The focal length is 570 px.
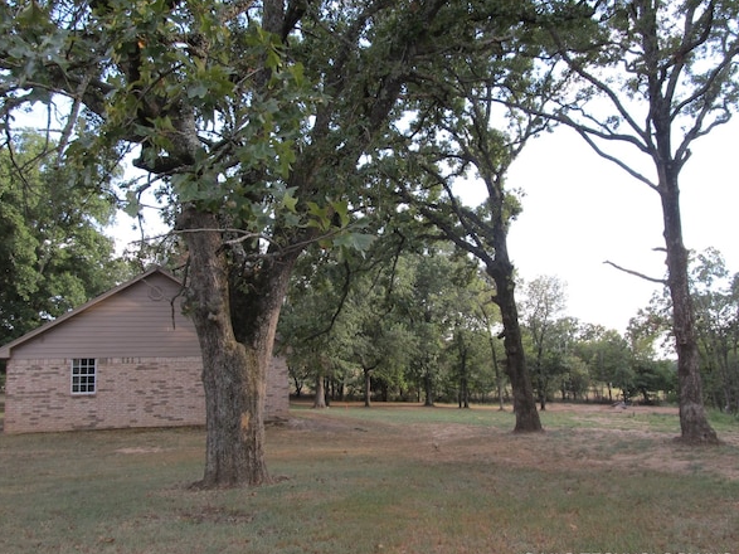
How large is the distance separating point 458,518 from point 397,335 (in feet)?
105

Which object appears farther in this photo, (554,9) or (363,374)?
(363,374)

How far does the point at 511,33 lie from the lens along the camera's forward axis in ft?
30.4

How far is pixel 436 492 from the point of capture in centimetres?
771

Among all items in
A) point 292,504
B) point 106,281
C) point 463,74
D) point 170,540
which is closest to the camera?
point 170,540

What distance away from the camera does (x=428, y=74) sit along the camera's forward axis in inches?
387

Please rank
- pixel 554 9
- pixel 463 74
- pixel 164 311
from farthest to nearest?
pixel 164 311 → pixel 463 74 → pixel 554 9

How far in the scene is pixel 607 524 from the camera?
19.4 feet

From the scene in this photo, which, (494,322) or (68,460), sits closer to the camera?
(68,460)

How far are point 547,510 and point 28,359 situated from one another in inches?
712

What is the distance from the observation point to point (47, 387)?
1910cm

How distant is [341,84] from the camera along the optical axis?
31.0ft

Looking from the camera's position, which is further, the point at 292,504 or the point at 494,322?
the point at 494,322

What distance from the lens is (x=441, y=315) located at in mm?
42934

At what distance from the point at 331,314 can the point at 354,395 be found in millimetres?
41433

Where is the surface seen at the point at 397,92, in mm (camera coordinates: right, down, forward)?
(443, -2949, 9144)

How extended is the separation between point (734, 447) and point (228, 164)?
1222cm

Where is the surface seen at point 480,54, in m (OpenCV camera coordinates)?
(1.92, -3.84, 9.87)

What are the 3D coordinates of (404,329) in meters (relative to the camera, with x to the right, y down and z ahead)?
(2.39, 3.54, 38.82)

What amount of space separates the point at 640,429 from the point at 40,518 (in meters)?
16.7

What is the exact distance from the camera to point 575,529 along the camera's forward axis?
5.72m

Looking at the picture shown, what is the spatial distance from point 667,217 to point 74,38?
1323cm

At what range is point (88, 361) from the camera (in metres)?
19.5
